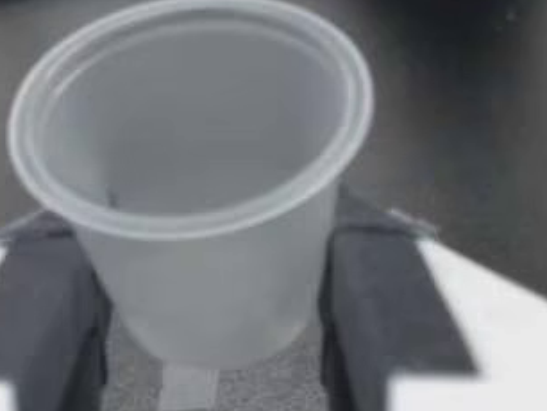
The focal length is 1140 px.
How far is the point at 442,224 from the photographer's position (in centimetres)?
39.3

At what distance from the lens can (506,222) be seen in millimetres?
389

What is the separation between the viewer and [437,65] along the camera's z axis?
477 millimetres

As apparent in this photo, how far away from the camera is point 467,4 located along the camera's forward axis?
20.27 inches

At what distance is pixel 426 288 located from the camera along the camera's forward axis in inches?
3.54

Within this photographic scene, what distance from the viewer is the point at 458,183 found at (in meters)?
0.411

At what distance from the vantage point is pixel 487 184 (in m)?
0.407

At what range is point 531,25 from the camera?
489mm

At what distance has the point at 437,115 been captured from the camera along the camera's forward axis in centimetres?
44.8
